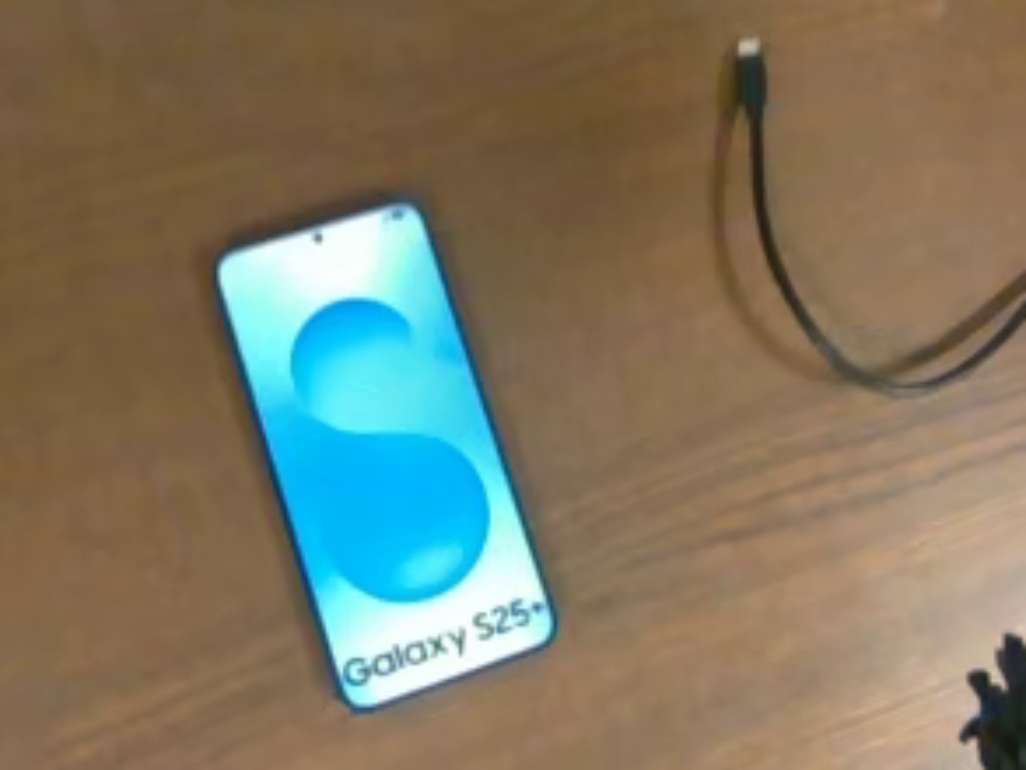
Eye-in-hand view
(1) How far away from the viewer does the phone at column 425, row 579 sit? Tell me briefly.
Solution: Close to 14.8in.
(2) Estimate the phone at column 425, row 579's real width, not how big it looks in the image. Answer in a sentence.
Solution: That'd be about 2.9in.
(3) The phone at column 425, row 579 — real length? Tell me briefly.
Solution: Somewhere around 6.2in.
